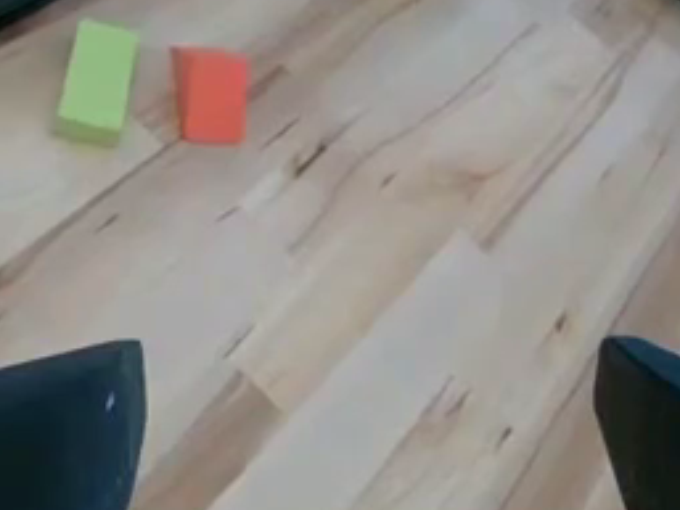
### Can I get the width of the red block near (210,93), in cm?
It's about 4 cm across.

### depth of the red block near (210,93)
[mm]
Maybe 424 mm.

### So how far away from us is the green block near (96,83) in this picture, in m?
Its depth is about 0.40 m.

